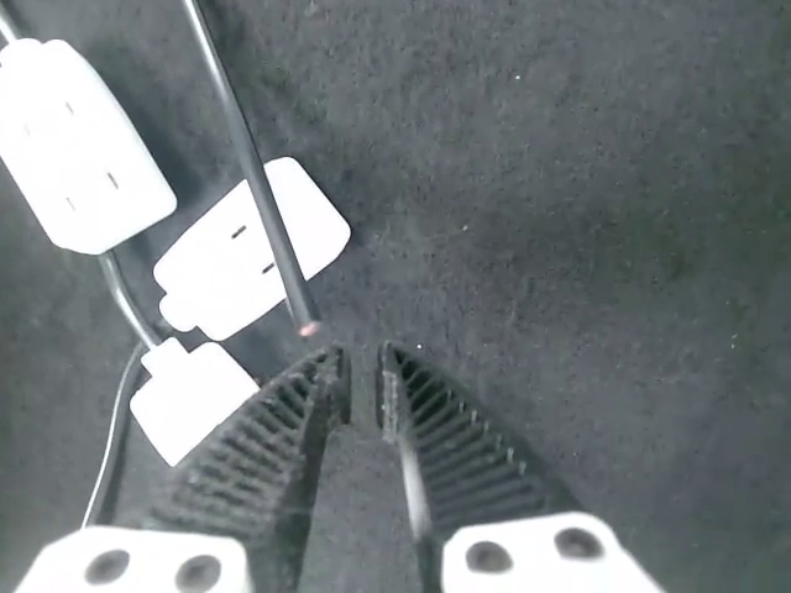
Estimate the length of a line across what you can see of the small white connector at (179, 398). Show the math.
Physical size ≈ 3.2 cm
Endpoints: (143, 431), (228, 355)
Size in the image = √((228 - 143)² + (431 - 355)²) = 114 px
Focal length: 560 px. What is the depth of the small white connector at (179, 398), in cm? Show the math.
Distance = focal length × physical size / size in the image = 560 × 3.2 / 114 = 15.7 cm
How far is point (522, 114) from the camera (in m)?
0.15
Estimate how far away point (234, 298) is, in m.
0.15
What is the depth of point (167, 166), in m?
0.16
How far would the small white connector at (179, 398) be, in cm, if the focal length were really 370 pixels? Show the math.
Distance = focal length × physical size / size in the image = 370 × 3.2 / 114 = 10.4 cm
